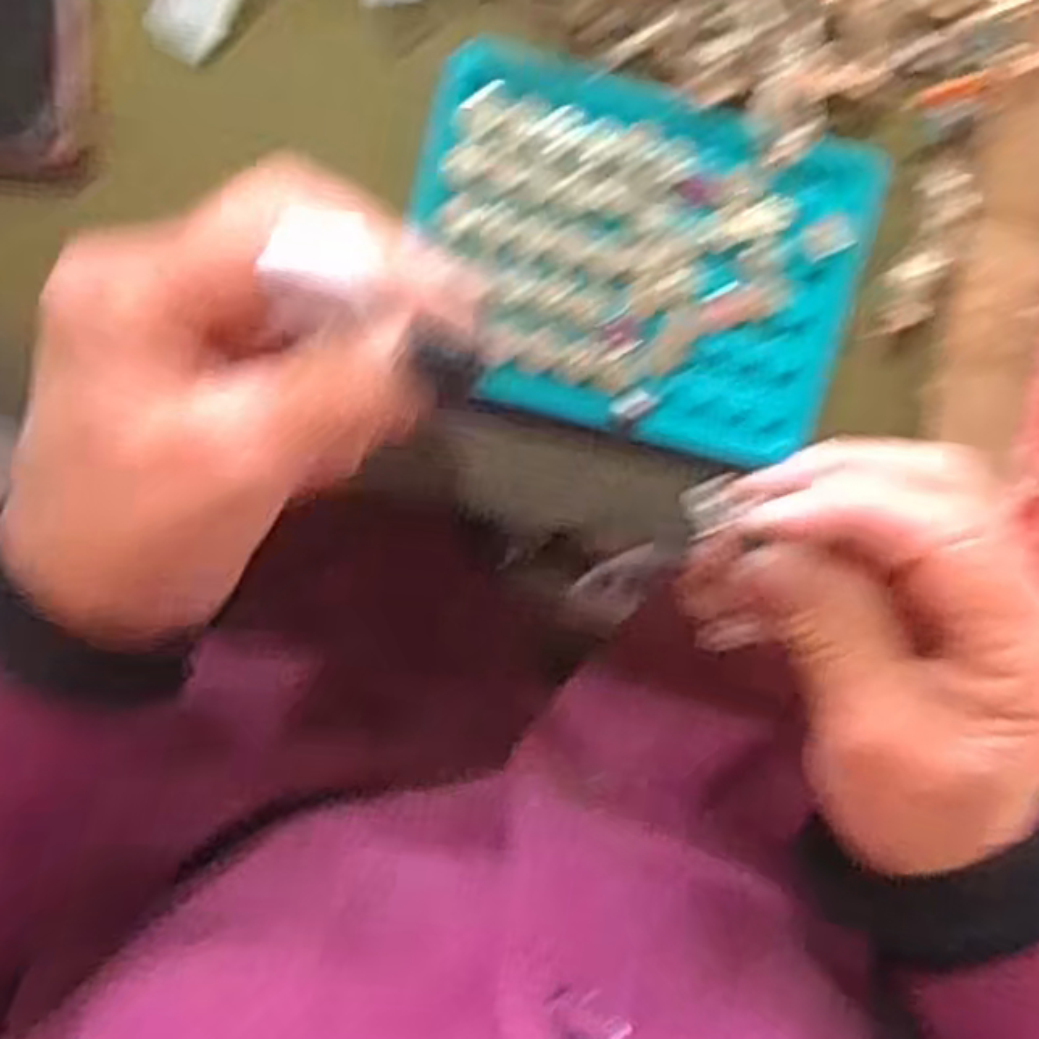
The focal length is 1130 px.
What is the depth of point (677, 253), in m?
0.334
